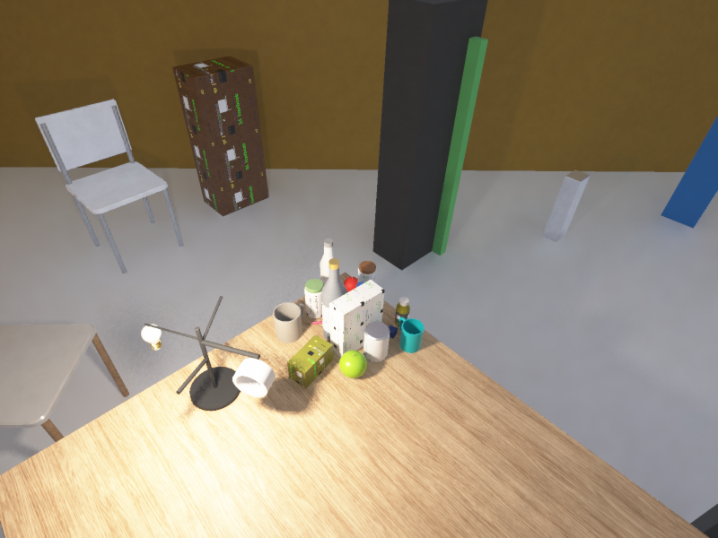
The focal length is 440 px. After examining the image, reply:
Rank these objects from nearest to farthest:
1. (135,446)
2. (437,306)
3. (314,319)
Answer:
(135,446)
(314,319)
(437,306)

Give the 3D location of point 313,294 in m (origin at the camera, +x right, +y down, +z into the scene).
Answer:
(-0.144, 0.081, 1.385)

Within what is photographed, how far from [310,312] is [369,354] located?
0.835 ft

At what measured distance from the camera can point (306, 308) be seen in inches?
56.88

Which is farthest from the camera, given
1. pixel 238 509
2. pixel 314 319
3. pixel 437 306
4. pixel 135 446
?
pixel 437 306

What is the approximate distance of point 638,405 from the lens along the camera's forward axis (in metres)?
2.058

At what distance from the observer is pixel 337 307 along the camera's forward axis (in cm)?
122.7

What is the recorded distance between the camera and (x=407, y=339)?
132.4 cm

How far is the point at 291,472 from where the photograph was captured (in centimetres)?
107.1

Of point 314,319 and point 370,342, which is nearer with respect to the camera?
point 370,342

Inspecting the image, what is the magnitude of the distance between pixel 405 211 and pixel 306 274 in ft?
2.379

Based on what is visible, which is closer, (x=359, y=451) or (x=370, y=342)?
(x=359, y=451)

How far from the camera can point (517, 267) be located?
2.809 metres

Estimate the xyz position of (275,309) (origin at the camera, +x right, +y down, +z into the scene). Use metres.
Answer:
(-0.259, 0.127, 1.360)

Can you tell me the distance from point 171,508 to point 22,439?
4.323 feet

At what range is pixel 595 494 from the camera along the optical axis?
1.051 metres

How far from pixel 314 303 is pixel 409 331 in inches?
12.51

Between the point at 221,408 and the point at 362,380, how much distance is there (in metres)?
0.399

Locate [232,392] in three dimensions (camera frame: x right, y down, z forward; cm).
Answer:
(-35.6, 34.5, 122.0)

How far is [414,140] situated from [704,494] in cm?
196.7

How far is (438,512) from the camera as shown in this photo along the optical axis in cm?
101.0

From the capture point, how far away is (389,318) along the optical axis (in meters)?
1.469
